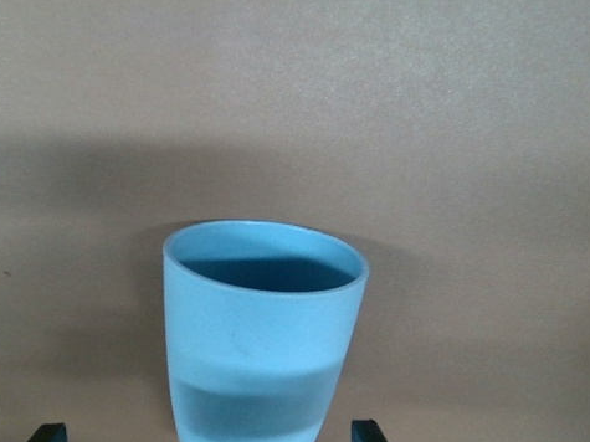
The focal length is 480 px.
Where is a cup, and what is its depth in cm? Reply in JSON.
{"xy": [262, 293], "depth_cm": 16.7}
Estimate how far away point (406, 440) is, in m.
0.253
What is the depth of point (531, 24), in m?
0.194
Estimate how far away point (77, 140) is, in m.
0.216
